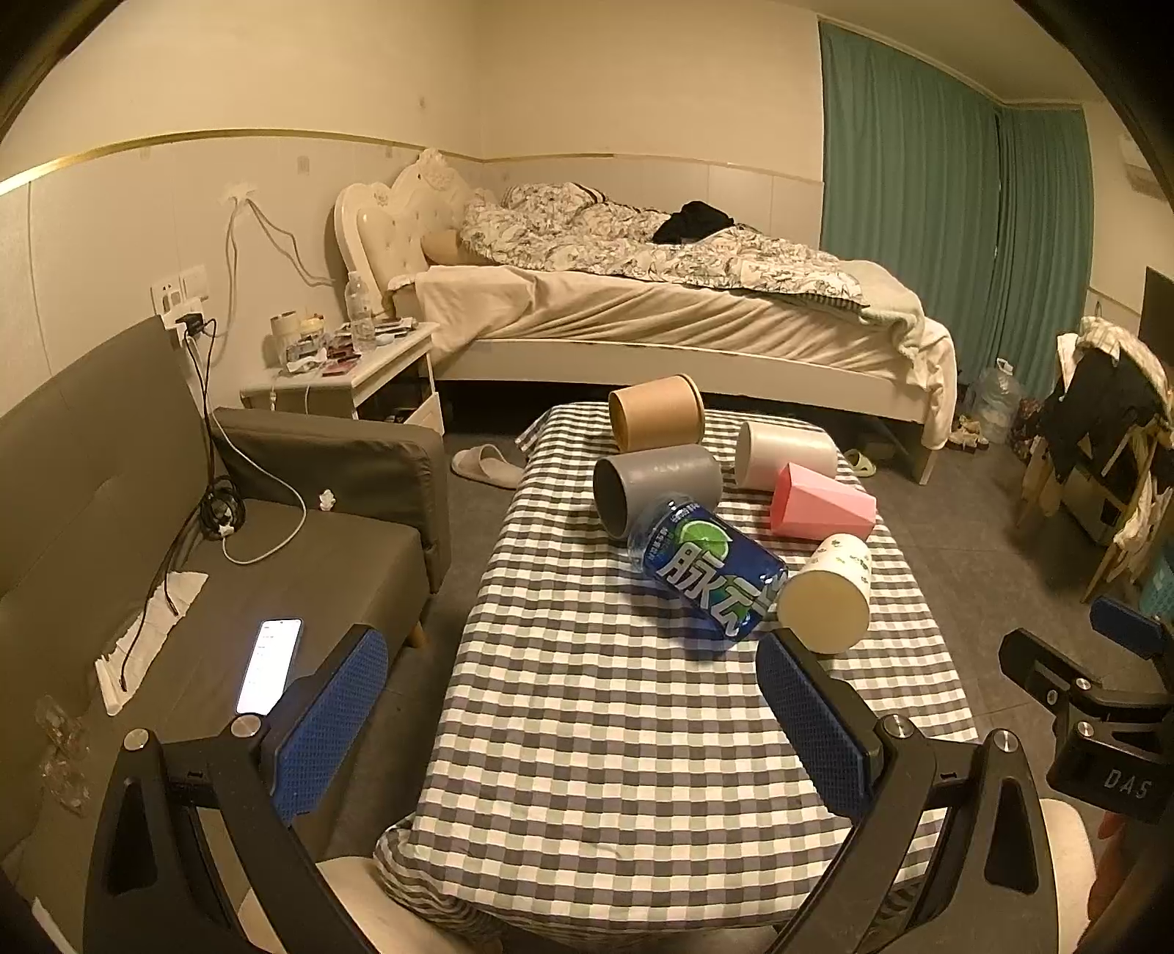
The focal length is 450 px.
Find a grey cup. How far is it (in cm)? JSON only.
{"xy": [629, 481], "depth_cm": 35.9}
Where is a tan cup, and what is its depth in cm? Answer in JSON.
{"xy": [662, 412], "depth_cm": 47.2}
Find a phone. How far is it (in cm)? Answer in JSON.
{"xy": [275, 647], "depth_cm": 50.7}
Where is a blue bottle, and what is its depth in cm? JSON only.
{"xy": [679, 544], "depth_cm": 30.7}
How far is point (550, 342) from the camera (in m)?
1.313
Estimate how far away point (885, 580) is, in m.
0.342
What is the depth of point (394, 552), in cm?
69.7
